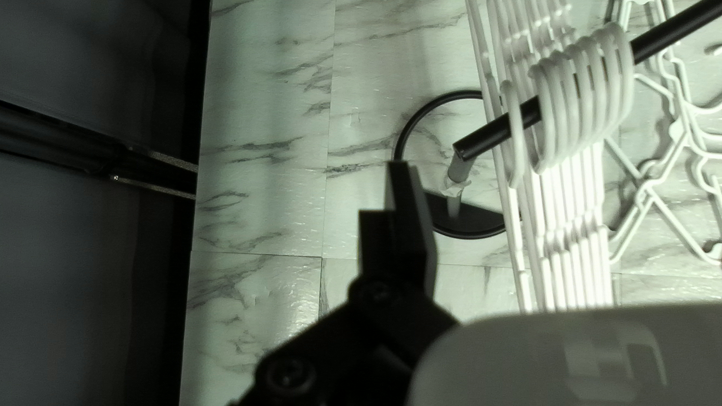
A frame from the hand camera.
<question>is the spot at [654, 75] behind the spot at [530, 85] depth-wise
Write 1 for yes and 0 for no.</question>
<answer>1</answer>
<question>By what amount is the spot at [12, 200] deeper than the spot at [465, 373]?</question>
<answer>It's 46.0 cm farther away.</answer>
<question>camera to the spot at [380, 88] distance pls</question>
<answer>Depth: 63.8 cm.</answer>
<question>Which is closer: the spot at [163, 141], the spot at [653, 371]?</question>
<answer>Going with the spot at [653, 371].</answer>
